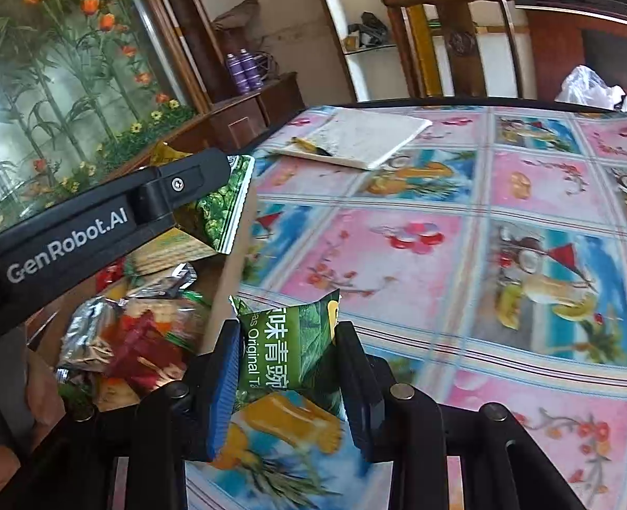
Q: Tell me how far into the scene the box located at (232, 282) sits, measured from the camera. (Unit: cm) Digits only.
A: 26.0
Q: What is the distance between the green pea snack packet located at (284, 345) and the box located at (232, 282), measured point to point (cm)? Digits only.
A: 16.3
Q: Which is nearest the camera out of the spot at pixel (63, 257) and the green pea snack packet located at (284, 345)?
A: spot at pixel (63, 257)
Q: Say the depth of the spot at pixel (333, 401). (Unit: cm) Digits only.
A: 10.6
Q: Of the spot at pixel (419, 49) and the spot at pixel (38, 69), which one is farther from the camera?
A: spot at pixel (419, 49)
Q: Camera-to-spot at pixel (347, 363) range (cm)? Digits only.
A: 9.3
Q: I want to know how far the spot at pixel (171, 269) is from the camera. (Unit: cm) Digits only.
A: 27.2
